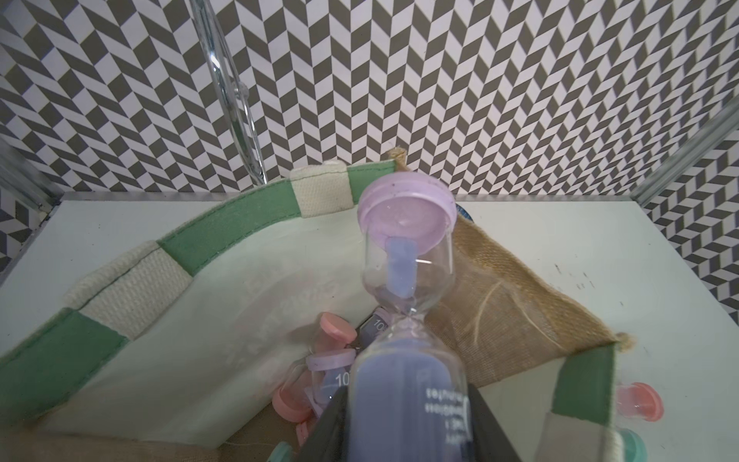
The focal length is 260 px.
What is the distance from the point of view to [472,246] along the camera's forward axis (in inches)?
7.12

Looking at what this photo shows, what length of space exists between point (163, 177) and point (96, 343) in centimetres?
43.0

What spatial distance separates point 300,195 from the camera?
0.598ft

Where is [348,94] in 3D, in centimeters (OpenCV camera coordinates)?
(-5.7, -21.0, 38.9)

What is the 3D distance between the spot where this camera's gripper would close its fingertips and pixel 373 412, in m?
0.027

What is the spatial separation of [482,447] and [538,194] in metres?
0.648

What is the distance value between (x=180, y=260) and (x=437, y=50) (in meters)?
0.381

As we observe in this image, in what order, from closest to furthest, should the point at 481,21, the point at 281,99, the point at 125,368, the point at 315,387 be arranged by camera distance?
the point at 125,368 < the point at 315,387 < the point at 481,21 < the point at 281,99

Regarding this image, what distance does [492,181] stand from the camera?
0.554m

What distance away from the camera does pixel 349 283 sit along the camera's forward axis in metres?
0.273

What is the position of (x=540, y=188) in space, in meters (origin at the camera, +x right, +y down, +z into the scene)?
(0.349, -0.116, 0.587)

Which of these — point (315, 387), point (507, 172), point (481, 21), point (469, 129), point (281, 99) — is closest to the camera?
point (315, 387)

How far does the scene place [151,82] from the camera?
33.8 centimetres

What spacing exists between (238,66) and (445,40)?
278 millimetres

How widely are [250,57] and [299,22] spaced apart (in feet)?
0.254

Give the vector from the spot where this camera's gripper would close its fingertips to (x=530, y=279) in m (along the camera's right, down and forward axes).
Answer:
(0.088, -0.030, 0.064)

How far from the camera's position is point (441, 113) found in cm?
42.6

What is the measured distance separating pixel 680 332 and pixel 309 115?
70.4cm

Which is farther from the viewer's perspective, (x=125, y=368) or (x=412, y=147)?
(x=412, y=147)

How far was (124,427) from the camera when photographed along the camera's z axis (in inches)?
6.08

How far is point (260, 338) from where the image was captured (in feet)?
0.762

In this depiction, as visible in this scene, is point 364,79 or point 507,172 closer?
point 364,79

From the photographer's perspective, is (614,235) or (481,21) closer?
(481,21)

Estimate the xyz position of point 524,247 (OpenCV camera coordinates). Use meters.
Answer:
(0.261, 0.008, 0.492)

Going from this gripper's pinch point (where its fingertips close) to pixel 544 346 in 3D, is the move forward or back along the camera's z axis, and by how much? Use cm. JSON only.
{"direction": "forward", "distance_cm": 7.5}

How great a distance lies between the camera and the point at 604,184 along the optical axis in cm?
60.7

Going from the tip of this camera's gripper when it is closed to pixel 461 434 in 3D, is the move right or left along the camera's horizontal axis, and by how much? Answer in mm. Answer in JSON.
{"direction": "right", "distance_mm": 19}
